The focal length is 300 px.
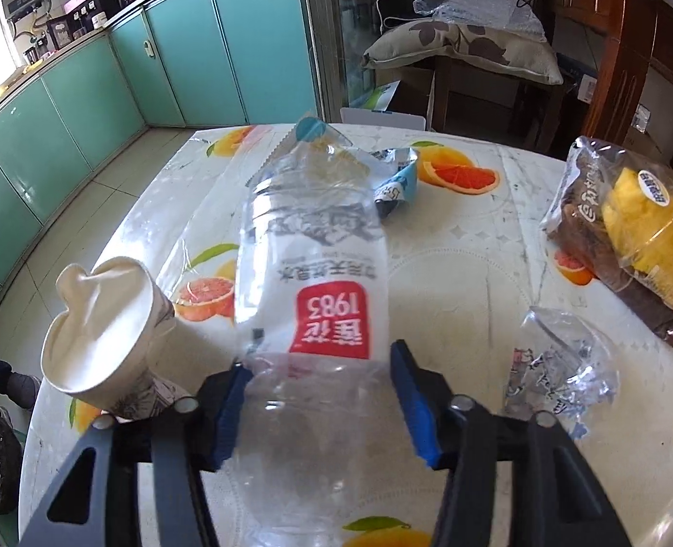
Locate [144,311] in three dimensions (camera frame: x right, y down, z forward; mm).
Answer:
(-53, 11, 70)

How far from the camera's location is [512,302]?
138 millimetres

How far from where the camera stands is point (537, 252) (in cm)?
15.3

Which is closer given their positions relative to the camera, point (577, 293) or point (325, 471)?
point (325, 471)

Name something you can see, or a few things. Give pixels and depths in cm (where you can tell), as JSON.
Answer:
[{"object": "crushed paper cup", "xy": [100, 340], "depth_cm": 6.8}, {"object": "clear plastic bottle", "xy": [312, 316]}, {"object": "crumpled clear wrapper", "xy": [558, 369]}, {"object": "bagged yellow bread", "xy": [651, 238]}, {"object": "blue snack wrapper", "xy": [394, 180], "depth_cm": 16.8}, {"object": "table", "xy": [462, 268], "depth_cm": 15.3}]

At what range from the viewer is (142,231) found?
193 millimetres

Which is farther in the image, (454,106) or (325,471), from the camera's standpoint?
(454,106)

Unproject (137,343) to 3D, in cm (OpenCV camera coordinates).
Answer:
(-5.3, 1.9, 6.4)

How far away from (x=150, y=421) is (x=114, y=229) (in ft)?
3.75

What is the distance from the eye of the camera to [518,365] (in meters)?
0.11

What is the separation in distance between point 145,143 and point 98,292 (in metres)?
1.67

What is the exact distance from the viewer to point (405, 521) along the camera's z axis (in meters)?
0.09

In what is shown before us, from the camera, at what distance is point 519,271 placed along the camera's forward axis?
0.15m

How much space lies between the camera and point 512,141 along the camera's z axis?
92.2 cm

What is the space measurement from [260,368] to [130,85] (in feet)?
5.85

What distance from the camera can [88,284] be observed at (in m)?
0.07

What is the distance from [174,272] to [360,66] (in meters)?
0.70

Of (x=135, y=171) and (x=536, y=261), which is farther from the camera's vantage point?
(x=135, y=171)
